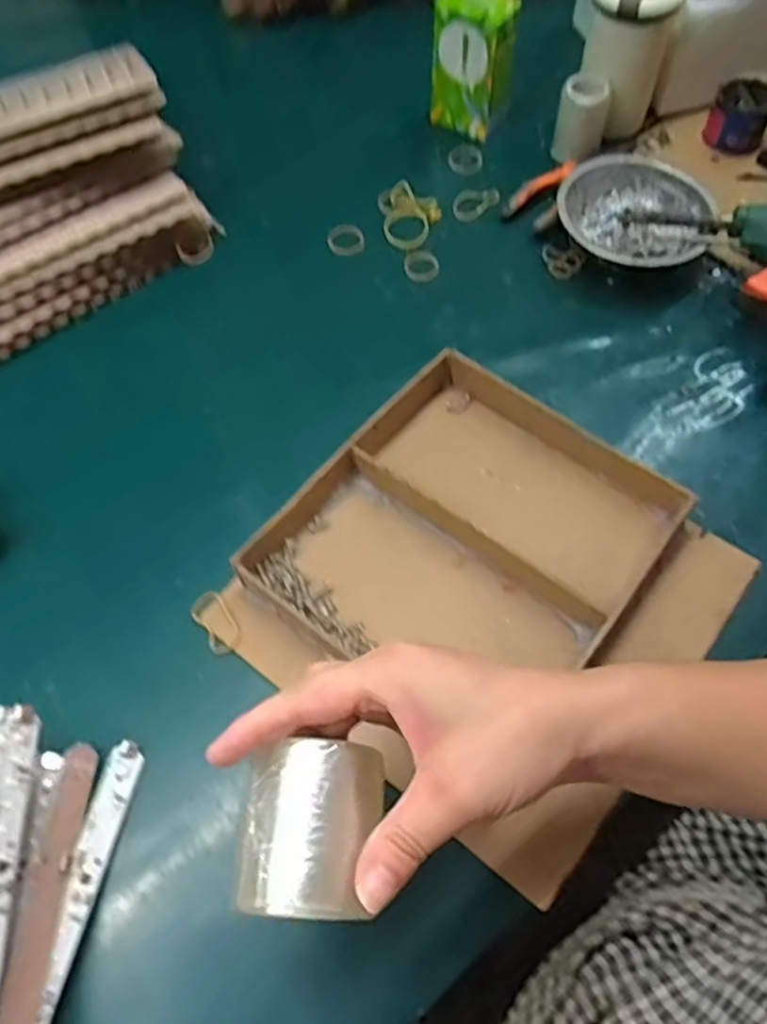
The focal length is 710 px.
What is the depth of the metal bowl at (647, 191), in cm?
59.8
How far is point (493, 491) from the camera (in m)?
0.44
